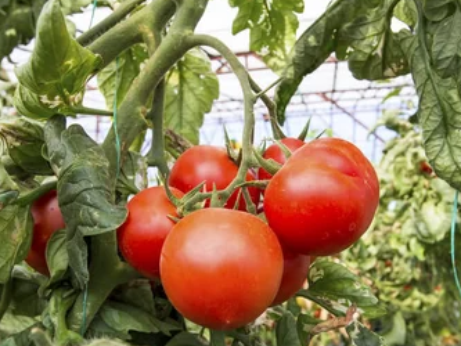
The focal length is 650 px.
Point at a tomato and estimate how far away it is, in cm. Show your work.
Position in the image: (222, 267)
Edges: (162, 248), (278, 285)
Span in the image = sqrt((278 - 162)^2 + (285 - 248)^2) = 122 px
Physical span: about 7.3 cm
Depth = focal length * physical span / span in the image = 650 * 7.3 / 122 = 38.9 cm
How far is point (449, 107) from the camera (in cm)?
49.2
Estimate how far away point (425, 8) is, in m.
0.507
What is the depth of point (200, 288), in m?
0.385
